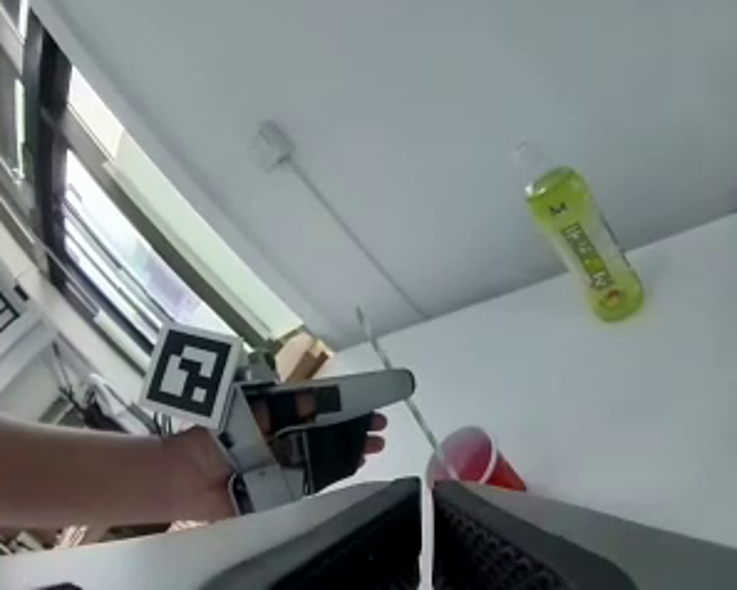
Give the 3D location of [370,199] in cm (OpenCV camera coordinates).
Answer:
(0.3, -19.0, 73.8)

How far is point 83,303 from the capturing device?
8.065ft

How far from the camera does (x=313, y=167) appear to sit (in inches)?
29.53

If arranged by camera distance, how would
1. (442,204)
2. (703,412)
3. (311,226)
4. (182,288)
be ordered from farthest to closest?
(182,288) → (311,226) → (442,204) → (703,412)

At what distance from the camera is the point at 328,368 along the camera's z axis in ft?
3.14

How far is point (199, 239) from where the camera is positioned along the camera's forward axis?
1.65 m

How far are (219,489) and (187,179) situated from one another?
879mm

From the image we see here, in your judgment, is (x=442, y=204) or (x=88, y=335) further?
(x=88, y=335)

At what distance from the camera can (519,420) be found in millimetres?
376

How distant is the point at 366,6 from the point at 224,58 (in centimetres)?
33.2

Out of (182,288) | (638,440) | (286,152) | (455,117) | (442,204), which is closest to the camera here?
(638,440)

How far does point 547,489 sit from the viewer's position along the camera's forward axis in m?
0.29

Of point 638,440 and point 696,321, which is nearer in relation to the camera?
point 638,440

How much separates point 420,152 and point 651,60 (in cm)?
39.2

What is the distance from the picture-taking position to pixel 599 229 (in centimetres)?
32.0

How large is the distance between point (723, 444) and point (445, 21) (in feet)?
2.01

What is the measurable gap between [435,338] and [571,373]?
321 mm

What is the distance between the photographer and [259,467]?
0.767 feet

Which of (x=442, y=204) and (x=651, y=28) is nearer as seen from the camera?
(x=651, y=28)

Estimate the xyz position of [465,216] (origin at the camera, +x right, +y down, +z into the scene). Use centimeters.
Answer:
(17.6, -14.5, 66.6)

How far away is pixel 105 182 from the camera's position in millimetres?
1623

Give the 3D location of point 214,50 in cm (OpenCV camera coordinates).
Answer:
(-32.7, -49.3, 67.8)

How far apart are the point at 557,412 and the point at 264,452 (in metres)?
0.28
